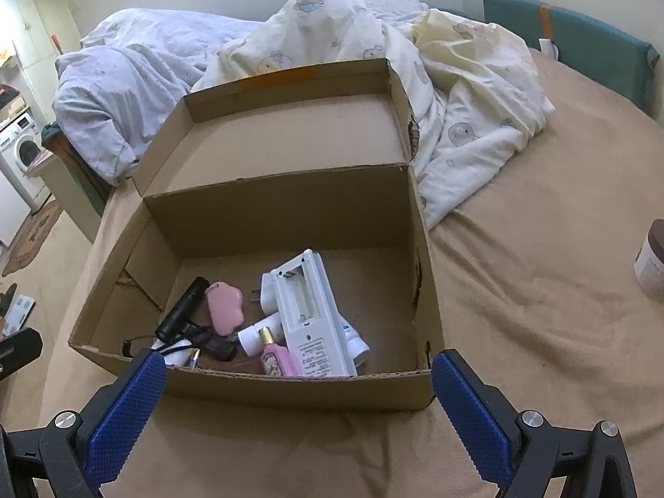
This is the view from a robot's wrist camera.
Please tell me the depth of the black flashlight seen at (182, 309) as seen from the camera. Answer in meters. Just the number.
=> 0.31
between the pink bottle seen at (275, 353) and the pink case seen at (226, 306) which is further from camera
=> pink case
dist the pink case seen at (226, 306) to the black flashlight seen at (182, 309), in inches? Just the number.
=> 2
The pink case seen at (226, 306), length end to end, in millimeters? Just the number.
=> 54
